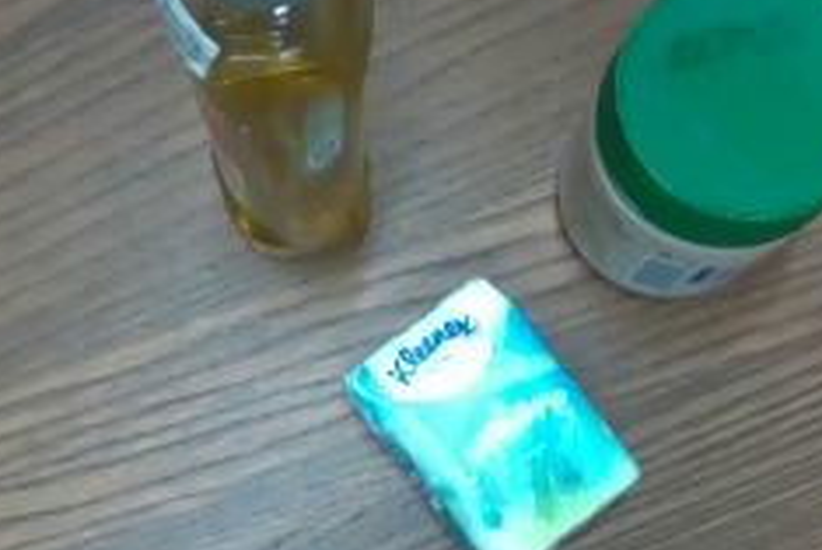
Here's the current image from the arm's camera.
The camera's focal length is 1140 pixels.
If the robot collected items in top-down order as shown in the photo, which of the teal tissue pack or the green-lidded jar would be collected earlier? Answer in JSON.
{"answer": "the green-lidded jar"}

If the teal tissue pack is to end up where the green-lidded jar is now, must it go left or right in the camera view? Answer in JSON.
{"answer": "right"}

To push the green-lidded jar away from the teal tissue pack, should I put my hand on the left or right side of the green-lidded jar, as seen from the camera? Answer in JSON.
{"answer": "left"}

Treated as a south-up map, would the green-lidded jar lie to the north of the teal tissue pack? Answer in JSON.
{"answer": "no"}

